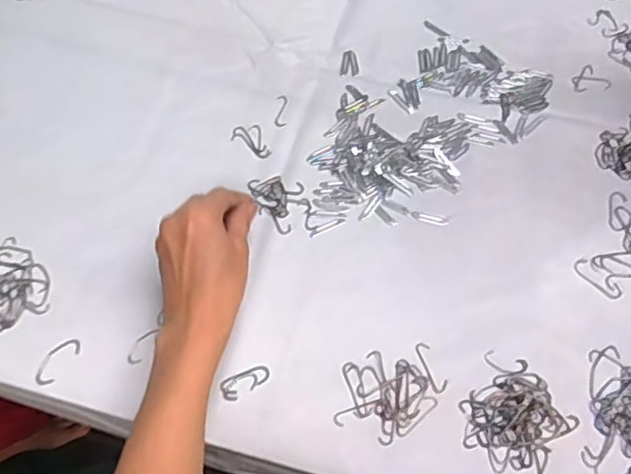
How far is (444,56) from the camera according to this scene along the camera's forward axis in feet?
2.058

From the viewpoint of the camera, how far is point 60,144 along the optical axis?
1.832ft

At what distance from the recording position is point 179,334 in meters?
0.380

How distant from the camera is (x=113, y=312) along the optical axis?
1.591ft

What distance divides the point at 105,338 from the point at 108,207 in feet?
0.405

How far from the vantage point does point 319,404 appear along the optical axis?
45.7 centimetres

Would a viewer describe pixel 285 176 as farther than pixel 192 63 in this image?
No

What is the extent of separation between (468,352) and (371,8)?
1.303ft

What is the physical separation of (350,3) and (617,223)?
36.5 cm

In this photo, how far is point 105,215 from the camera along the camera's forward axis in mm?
527

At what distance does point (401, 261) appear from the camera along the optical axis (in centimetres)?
52.0

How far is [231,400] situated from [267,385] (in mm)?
30

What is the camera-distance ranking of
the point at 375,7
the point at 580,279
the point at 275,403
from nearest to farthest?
the point at 275,403, the point at 580,279, the point at 375,7

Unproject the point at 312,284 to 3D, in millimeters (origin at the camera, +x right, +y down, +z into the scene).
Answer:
(-3, 41, 505)

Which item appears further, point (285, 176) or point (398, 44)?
point (398, 44)

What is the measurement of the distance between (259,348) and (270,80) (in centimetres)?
28.0

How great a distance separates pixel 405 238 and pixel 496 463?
0.199 metres

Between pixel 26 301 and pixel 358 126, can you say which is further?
pixel 358 126

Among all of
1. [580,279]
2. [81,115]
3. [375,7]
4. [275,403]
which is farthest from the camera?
[375,7]

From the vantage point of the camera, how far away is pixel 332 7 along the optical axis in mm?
652

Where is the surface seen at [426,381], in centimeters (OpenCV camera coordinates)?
(8.9, 11.5, 46.7)

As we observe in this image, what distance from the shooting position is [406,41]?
0.633 m

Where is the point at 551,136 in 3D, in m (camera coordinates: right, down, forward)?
(0.234, -0.100, 0.581)
